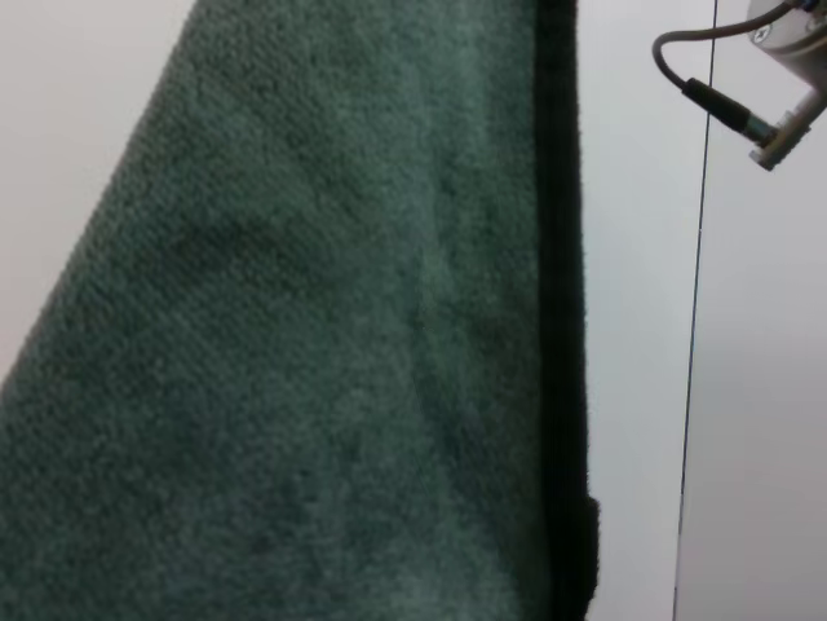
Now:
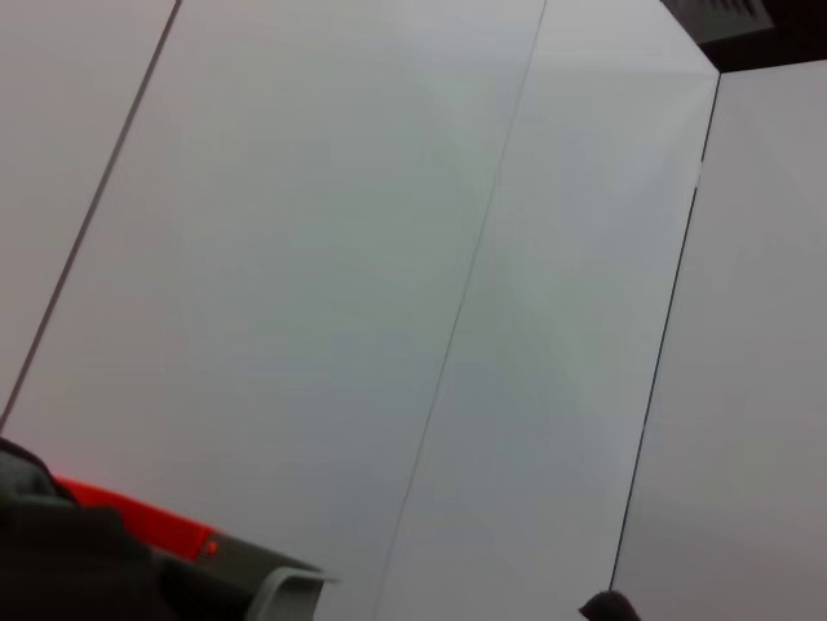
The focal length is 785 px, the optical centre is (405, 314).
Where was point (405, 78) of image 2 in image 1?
out of view
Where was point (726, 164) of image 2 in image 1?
out of view
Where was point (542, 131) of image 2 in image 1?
out of view
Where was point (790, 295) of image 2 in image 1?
out of view
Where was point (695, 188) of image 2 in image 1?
out of view
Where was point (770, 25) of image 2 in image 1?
out of view
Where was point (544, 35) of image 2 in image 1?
out of view
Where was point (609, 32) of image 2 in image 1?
out of view
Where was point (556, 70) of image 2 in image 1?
out of view
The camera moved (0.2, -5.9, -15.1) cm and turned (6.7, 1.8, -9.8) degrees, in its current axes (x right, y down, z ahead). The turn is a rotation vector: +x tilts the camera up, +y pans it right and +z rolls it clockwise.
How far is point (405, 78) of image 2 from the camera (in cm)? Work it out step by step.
In image 1: out of view, so can't triangulate
Depth ~ 76.5 cm
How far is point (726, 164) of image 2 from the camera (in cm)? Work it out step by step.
In image 1: out of view, so can't triangulate
Depth ~ 112.9 cm
